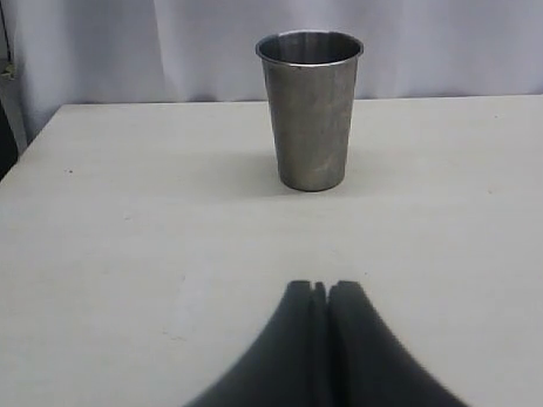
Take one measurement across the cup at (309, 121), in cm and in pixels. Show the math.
Real size: about 14.5 cm
Opposite edges: (309, 32), (309, 191)
Apparent size = 191 - 32 = 159 px
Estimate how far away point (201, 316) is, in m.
0.387
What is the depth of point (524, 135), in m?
0.612
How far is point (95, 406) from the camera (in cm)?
32.7
